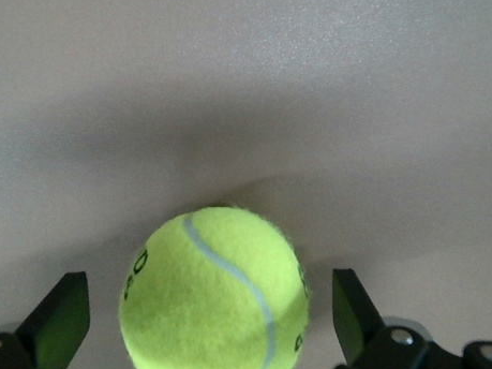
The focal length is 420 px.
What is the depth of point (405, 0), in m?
0.169
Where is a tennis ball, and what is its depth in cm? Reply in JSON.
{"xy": [212, 301], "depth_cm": 12.7}
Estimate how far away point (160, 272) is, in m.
0.135
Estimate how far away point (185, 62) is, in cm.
17.6
